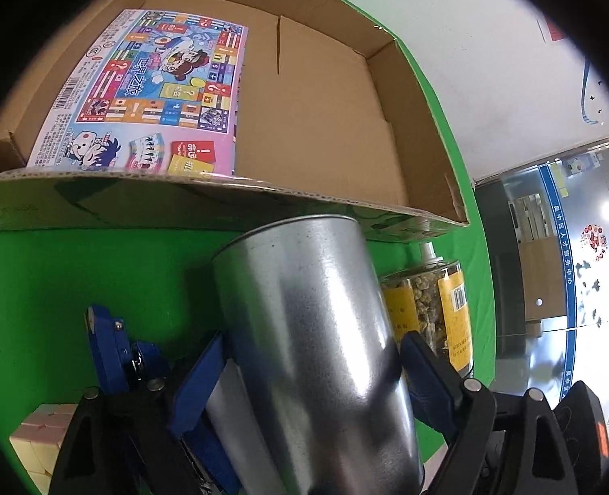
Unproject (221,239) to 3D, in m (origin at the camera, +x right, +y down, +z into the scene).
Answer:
(-0.054, -0.006, 0.156)

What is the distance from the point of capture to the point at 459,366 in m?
0.160

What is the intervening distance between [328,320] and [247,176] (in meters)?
0.123

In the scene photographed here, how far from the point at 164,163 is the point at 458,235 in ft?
1.435

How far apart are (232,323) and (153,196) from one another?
0.063 meters

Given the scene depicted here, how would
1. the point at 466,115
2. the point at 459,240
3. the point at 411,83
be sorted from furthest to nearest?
1. the point at 466,115
2. the point at 459,240
3. the point at 411,83

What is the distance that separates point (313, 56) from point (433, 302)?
1.019 feet

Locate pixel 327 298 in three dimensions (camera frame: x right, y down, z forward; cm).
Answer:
(0.8, 1.9, 9.0)

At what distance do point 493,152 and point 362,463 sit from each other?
2.167 m

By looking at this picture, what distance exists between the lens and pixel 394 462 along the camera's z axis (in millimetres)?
71

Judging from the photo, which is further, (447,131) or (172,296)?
(447,131)

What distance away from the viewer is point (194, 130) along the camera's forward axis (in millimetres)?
114

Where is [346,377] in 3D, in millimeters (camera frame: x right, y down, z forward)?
(15, 47, 82)

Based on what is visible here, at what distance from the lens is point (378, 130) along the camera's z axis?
28.7 centimetres

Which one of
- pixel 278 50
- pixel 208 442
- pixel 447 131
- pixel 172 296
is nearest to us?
pixel 208 442

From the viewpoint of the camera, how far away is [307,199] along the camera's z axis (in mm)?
112

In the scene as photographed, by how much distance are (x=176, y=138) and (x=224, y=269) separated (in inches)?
2.88

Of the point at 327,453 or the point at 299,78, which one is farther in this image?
the point at 299,78

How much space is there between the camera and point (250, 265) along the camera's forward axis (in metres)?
0.095

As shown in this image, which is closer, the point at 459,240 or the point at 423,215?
the point at 423,215

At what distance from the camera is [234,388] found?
106 millimetres

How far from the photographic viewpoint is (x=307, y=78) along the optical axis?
23.4 centimetres

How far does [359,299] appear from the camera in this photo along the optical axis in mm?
95
